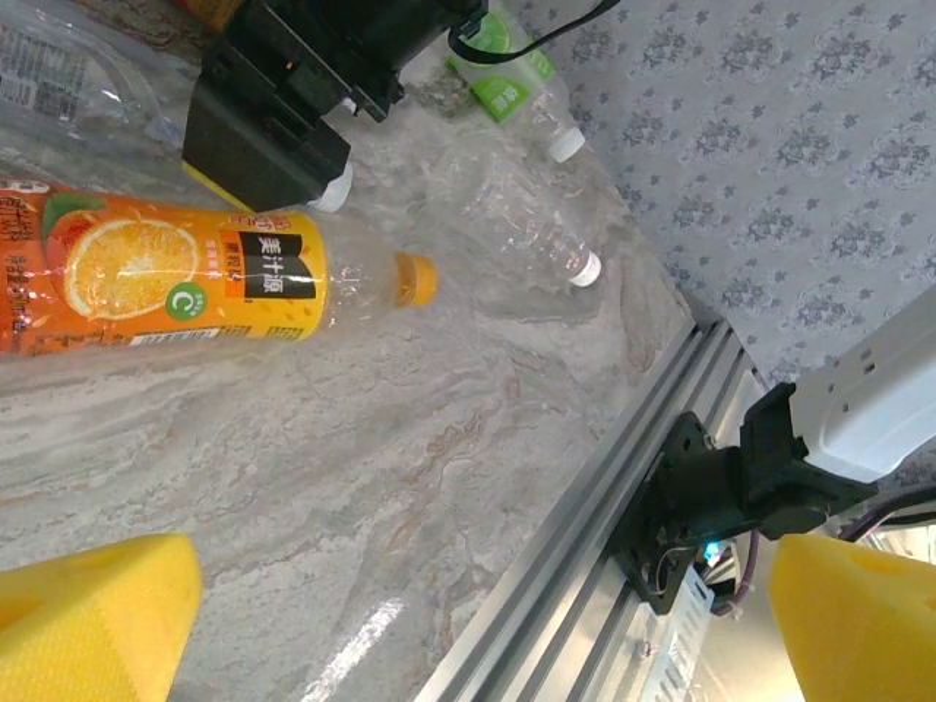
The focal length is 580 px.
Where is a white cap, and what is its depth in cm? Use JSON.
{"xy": [571, 139], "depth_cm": 51.7}
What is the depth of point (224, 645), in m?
0.23
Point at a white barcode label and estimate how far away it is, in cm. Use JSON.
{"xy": [196, 335], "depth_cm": 23.2}
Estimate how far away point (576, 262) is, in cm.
45.5
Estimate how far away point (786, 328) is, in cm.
67.9
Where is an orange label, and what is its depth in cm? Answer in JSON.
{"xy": [103, 269], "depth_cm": 19.4}
